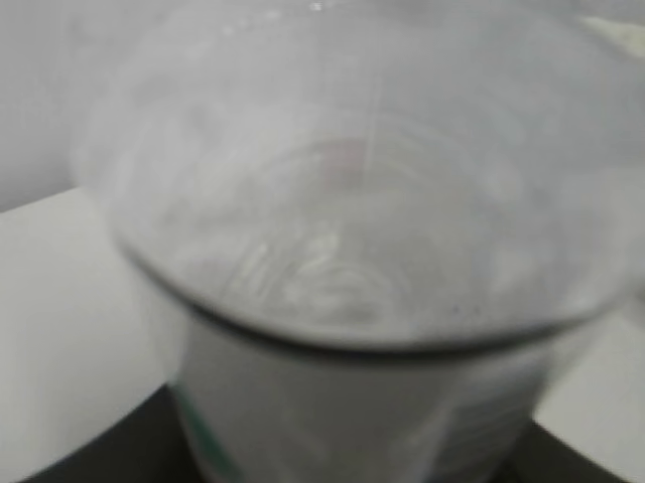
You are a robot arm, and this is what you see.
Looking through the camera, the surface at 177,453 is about 72 millimeters away.
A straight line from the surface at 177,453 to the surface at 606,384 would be 201 millimeters long.
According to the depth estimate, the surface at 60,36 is 285 millimeters from the camera.
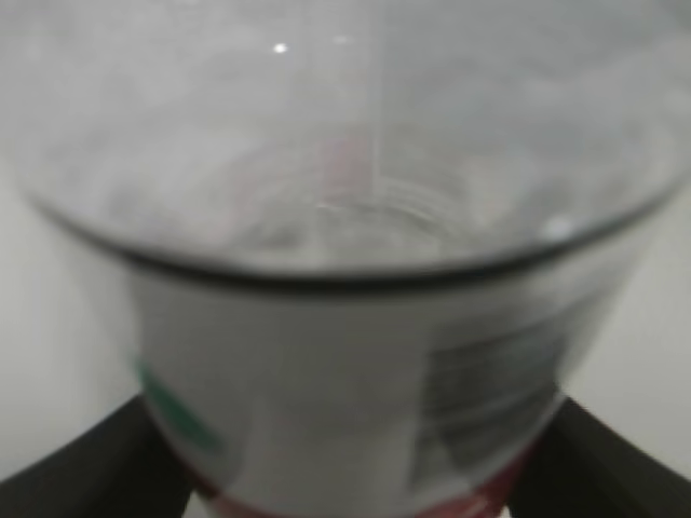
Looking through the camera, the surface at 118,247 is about 200 millimeters away.
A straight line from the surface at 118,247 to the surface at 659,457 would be 184 millimeters long.
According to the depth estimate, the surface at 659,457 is 137 millimeters from the camera.
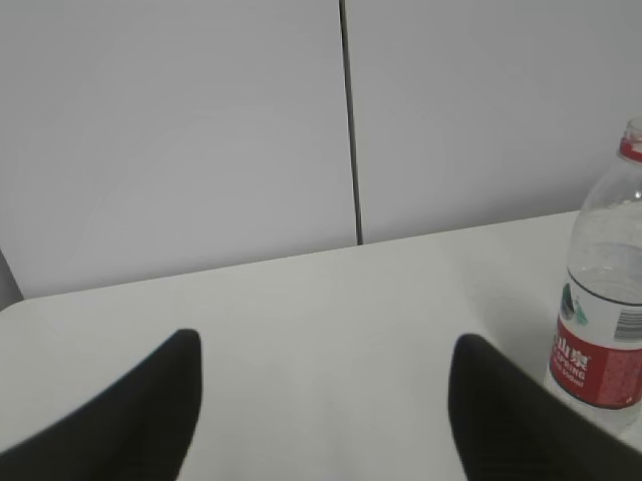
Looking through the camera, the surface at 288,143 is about 536 millimeters away.
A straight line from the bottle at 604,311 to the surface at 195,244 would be 424 millimeters long.
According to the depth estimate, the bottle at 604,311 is 293 millimeters from the camera.
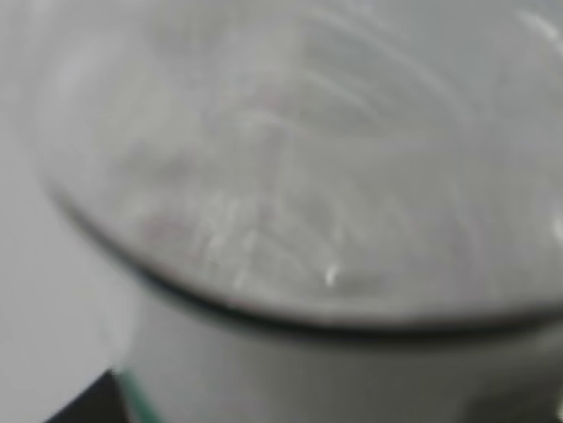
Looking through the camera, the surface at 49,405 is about 292 millimeters away.
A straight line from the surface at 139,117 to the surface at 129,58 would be 37 millimeters long.
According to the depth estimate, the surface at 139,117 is 263 millimeters from the camera.
